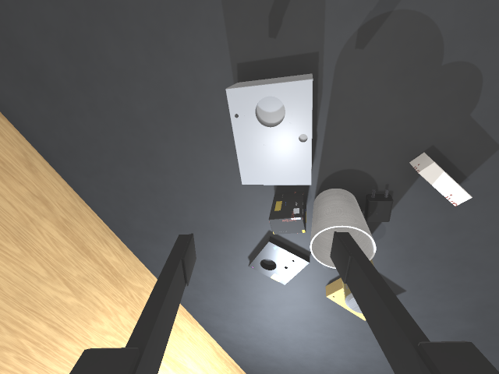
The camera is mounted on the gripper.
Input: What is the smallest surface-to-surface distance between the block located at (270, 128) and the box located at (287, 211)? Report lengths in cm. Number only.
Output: 4.7
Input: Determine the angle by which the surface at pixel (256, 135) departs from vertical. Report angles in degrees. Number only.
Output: 90
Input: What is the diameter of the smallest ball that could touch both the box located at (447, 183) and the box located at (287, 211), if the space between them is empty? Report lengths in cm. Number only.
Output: 16.4
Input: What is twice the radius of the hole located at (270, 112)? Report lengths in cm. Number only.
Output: 3.9
